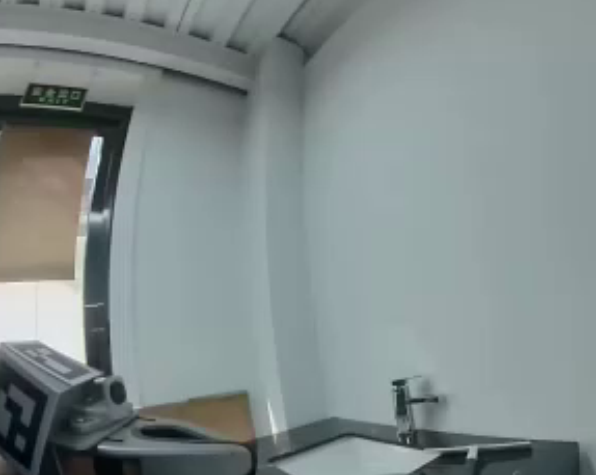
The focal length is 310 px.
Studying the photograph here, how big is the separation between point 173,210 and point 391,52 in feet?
3.91

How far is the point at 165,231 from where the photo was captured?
1.63 meters

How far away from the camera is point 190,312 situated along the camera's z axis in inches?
60.80

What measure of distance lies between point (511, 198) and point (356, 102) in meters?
0.85

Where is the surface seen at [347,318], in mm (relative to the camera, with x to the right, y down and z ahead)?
(174, 297, 1154)

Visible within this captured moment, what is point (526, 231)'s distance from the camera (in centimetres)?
57.9

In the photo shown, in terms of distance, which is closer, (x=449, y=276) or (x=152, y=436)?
(x=152, y=436)

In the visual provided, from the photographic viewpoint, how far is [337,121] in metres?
1.41

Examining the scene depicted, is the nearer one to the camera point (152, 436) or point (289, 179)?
point (152, 436)

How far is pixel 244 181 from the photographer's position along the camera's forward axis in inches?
70.42

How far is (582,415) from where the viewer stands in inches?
14.63

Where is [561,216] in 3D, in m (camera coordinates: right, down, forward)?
(0.527, -0.078, 0.508)

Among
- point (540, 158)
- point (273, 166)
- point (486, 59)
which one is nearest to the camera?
point (540, 158)

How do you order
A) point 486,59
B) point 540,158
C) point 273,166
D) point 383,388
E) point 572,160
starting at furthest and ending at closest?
point 273,166 → point 383,388 → point 486,59 → point 540,158 → point 572,160

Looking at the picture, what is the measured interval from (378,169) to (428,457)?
922 mm

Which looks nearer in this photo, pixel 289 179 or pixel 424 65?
pixel 424 65

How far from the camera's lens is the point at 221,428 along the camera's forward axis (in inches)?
54.57

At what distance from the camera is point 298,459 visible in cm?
79.1

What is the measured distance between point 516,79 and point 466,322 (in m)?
0.65

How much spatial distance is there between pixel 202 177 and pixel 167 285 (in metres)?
0.57

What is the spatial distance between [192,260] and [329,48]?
4.060 ft

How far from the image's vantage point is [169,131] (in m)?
1.79

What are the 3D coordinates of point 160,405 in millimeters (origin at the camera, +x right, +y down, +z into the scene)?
(-665, 692, 1352)
